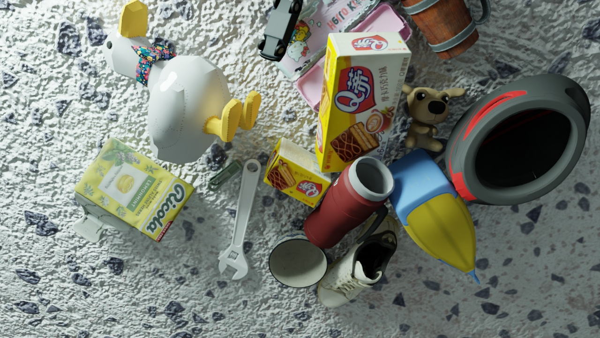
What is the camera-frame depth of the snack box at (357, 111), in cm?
68.0
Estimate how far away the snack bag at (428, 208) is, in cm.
75.5
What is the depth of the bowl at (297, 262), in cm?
85.5
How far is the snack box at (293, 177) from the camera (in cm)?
76.7
